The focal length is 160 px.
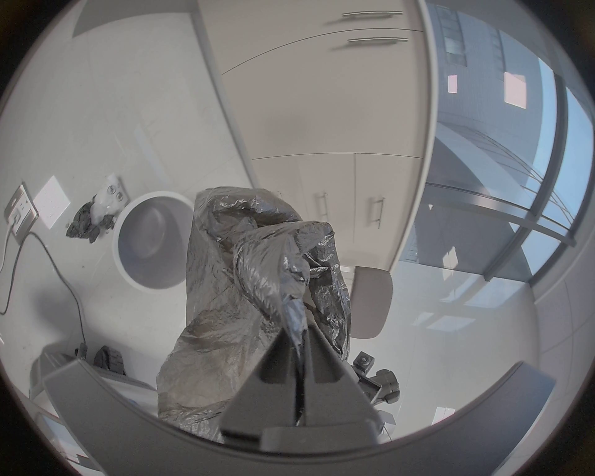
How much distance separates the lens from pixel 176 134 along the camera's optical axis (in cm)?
42.0

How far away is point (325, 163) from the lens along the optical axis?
1.753 feet

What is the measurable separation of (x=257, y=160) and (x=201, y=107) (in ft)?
1.085

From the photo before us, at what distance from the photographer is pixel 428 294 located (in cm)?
114.8

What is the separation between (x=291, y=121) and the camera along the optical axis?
1.509 ft

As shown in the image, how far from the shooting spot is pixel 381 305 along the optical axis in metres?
0.673

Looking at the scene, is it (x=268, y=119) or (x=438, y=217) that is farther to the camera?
(x=438, y=217)

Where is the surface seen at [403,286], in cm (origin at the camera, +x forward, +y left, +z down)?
(127.0, -96.5, 43.8)

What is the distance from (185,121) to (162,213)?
0.353 metres

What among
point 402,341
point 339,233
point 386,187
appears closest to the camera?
point 386,187

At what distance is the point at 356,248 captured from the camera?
793 mm

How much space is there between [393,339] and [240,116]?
1.675m

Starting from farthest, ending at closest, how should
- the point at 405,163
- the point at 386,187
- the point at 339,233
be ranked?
1. the point at 339,233
2. the point at 386,187
3. the point at 405,163

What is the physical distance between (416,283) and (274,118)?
164.4cm

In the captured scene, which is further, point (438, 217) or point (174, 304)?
point (438, 217)

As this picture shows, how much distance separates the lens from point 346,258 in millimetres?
892

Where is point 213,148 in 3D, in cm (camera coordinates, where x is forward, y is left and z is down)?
(57.6, 35.7, -38.2)

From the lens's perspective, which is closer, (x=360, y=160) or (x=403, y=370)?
(x=360, y=160)

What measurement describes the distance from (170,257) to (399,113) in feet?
2.585

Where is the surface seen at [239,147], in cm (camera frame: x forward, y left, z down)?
(68.9, 28.7, -44.3)

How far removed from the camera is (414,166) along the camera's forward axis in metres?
0.409

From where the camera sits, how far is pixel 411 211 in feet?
1.718

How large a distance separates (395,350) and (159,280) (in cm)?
147.6
